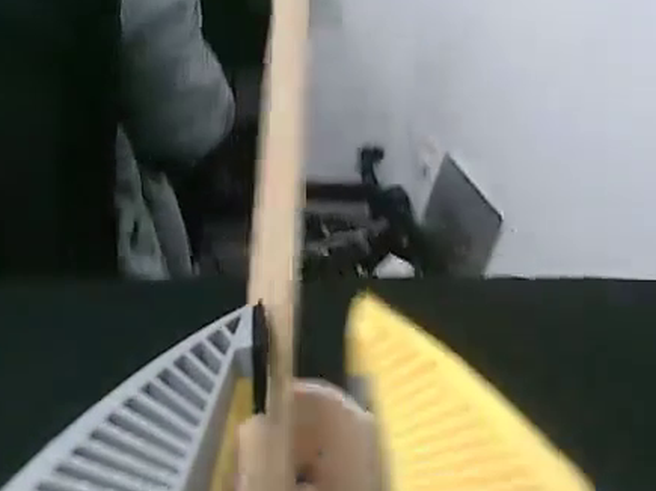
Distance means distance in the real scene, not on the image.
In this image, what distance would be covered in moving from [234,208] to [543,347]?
1252 millimetres

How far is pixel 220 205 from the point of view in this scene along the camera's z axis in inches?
64.62

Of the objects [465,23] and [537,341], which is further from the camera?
[465,23]

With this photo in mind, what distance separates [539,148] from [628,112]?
0.647ft

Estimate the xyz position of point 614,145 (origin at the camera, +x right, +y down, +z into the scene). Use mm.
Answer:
(398, -140, 965)

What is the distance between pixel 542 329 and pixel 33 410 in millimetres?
319

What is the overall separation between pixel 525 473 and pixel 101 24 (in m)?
0.54

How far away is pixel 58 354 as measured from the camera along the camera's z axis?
0.38 meters

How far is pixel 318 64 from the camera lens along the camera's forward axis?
160.3 cm

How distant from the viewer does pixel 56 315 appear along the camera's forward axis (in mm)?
404

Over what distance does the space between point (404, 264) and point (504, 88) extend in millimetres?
423

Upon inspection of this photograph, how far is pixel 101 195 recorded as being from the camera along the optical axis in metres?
0.62

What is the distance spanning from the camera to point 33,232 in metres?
0.59

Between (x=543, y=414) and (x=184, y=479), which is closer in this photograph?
(x=184, y=479)

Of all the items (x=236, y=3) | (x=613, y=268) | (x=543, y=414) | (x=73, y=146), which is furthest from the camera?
(x=236, y=3)

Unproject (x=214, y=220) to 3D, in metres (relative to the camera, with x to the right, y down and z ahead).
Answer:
(-0.265, -0.058, 1.597)

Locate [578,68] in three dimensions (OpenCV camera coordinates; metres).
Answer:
(0.371, -0.263, 1.020)

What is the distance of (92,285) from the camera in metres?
0.43

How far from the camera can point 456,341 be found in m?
0.45

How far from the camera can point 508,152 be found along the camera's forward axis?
1.21 metres

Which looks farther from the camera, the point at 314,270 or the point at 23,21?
the point at 314,270

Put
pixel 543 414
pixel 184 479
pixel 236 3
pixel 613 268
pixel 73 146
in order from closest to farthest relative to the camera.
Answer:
1. pixel 184 479
2. pixel 543 414
3. pixel 73 146
4. pixel 613 268
5. pixel 236 3
